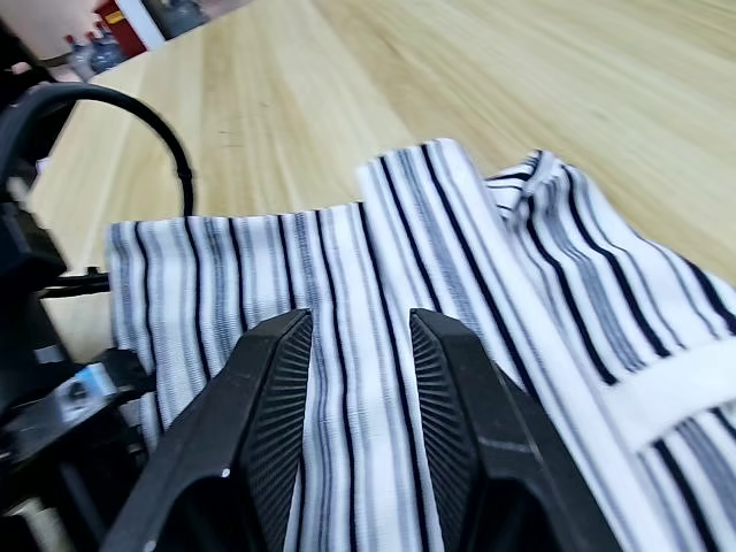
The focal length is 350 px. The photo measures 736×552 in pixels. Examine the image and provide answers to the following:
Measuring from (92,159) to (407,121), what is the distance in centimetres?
32.4

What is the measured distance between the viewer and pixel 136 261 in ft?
0.578

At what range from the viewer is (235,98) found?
0.333 m

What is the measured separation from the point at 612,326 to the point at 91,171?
16.77 inches

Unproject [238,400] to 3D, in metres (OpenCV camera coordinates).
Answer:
(-0.023, 0.018, 0.061)

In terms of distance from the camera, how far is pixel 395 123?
22.9 centimetres

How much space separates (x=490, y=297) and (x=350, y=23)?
1.173 ft

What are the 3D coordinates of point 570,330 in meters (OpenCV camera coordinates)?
(0.069, 0.012, 0.119)

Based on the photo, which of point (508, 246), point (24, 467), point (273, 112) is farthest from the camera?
point (273, 112)

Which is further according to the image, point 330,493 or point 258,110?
point 258,110

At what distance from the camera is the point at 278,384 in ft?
0.231

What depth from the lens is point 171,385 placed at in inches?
5.91

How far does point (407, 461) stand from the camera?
0.370ft

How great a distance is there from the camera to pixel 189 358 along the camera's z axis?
155mm

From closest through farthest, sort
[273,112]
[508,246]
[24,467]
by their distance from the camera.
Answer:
1. [24,467]
2. [508,246]
3. [273,112]

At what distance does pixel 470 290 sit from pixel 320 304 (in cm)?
6.4

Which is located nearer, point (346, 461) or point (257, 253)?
point (346, 461)

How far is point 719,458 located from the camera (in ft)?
0.285

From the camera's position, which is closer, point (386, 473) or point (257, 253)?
point (386, 473)

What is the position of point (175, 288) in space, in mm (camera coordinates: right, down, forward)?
(-93, -4, 169)

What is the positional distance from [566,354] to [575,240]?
0.166 feet

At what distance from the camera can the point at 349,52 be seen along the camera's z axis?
31.4cm

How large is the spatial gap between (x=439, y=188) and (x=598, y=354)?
97 mm
